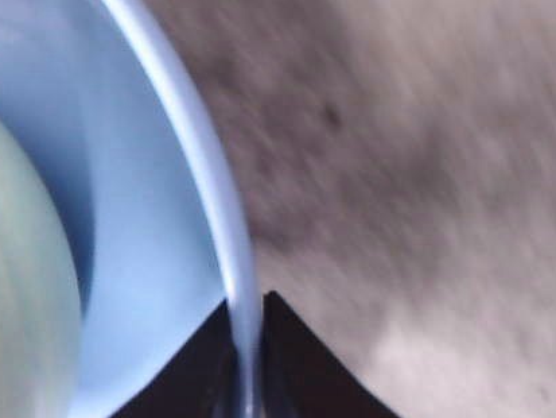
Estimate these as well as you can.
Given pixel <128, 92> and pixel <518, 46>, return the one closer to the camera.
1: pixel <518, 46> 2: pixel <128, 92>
1: pixel <518, 46>
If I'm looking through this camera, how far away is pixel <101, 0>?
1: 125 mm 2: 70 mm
1: 125 mm
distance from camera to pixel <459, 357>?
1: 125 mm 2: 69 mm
1: 125 mm
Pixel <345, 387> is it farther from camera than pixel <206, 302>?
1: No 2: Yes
1: No
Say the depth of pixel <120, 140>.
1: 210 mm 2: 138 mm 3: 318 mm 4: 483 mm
2: 138 mm
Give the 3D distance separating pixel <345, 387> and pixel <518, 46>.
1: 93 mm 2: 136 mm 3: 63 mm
3: 63 mm
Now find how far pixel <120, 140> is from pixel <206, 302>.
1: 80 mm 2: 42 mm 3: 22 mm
2: 42 mm
